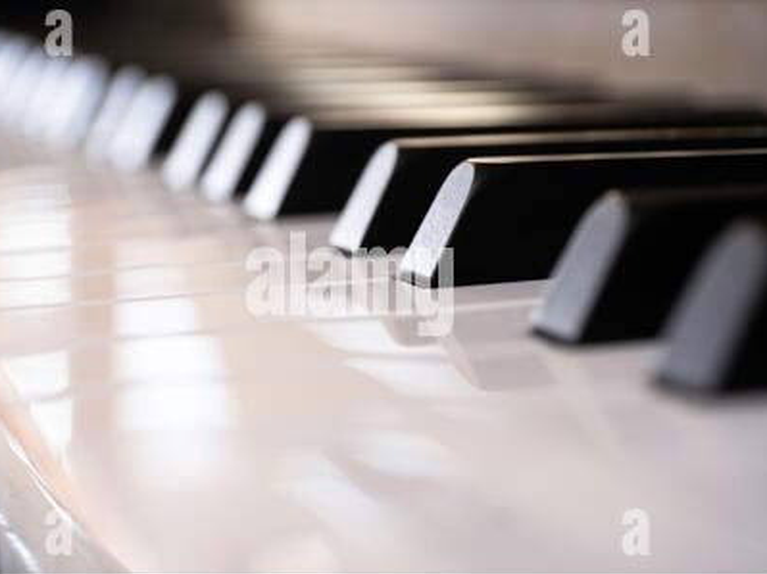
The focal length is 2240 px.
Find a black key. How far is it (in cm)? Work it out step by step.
Pixel: (352, 139)
Edge pixels: (260, 169), (760, 112)
Size in the image = √((760 − 260)² + (169 − 112)²) = 503 px
Physical size ≈ 6.5 cm
Depth = focal length × physical size / size in the image = 2240 × 6.5 / 503 = 28.9 cm
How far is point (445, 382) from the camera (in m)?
0.208
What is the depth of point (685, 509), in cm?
18.4
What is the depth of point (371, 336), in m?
0.222
